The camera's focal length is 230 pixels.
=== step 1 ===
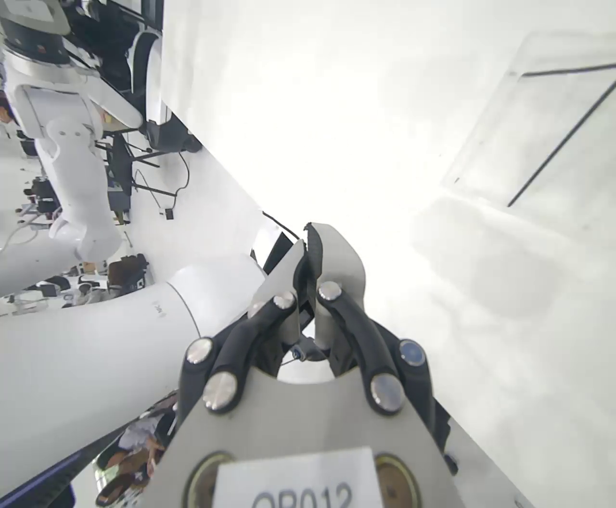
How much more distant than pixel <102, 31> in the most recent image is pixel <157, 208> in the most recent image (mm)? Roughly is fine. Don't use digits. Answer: one thousand three hundred seventy-one millimetres
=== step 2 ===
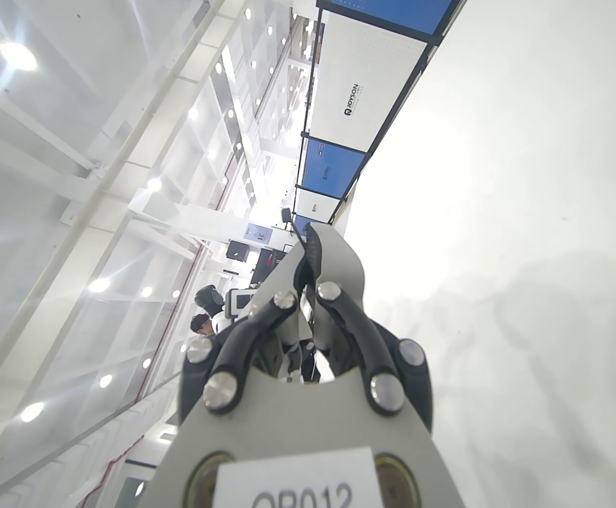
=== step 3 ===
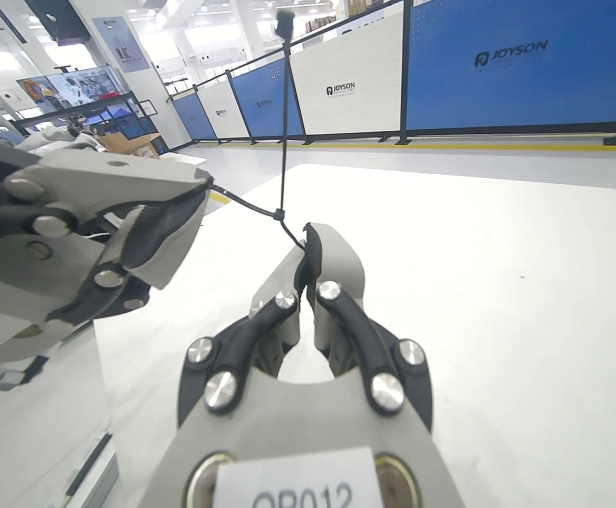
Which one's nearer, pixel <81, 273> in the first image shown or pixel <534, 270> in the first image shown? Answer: pixel <534, 270> in the first image shown
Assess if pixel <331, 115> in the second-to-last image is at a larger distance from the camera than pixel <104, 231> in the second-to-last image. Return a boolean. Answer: false
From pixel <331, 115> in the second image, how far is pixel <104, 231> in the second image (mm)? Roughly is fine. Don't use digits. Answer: four thousand six hundred ninety-two millimetres
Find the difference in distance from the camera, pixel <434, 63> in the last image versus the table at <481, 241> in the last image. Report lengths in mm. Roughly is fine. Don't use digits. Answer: one thousand four hundred eighty-six millimetres
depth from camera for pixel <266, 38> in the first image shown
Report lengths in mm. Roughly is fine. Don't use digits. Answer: two hundred ninety millimetres
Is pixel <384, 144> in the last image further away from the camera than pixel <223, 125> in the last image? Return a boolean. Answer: false
